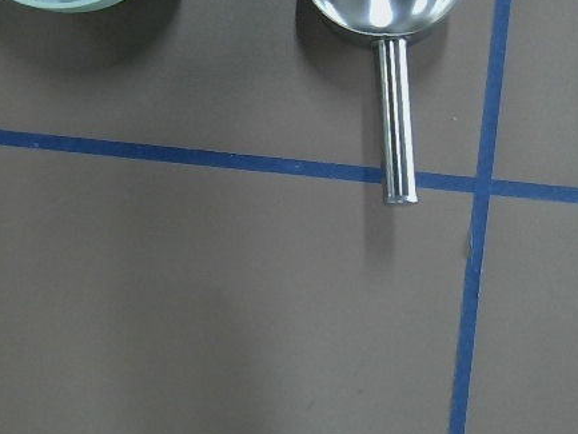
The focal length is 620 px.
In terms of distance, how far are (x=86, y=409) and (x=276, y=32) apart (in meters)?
0.272

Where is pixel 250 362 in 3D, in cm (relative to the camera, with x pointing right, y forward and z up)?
(-2.5, 39.6, -9.3)

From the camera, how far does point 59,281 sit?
0.396m

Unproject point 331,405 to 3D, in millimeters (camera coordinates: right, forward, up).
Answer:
(27, 397, -120)

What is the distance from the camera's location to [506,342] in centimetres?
39.7

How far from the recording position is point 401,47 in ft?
1.152

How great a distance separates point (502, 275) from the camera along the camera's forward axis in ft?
1.302

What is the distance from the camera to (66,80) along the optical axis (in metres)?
0.396

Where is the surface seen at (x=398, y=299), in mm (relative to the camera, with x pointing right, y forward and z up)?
(70, 397, -53)

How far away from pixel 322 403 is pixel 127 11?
28.2 centimetres

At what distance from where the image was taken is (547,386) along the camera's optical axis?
15.63 inches

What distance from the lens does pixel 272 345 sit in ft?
1.301

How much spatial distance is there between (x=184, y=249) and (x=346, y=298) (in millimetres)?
108

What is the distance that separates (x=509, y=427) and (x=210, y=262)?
217 mm

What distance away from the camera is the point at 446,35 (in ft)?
1.302

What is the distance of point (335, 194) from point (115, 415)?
20.0 cm

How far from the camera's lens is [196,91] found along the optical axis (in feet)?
1.300

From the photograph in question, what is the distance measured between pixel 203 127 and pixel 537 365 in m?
0.261
